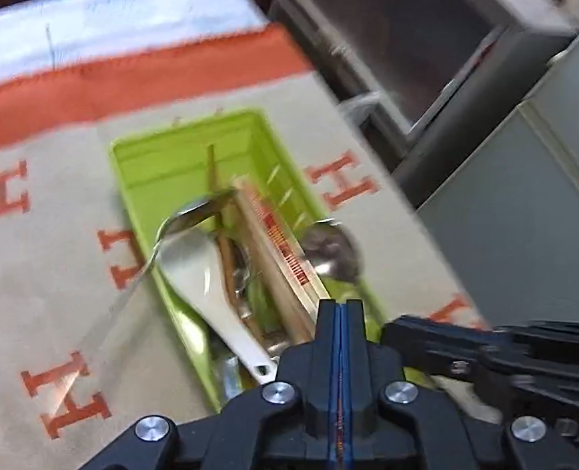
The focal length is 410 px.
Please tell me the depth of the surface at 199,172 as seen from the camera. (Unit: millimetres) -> About 308 millimetres from the camera.
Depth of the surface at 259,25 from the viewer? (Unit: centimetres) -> About 41.8 centimetres.
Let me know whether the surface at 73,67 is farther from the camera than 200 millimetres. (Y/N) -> Y
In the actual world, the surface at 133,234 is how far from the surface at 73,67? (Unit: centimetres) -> It's about 18.1 centimetres.
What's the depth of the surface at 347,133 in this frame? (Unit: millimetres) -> About 361 millimetres.
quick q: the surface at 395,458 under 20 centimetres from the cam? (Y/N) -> Y
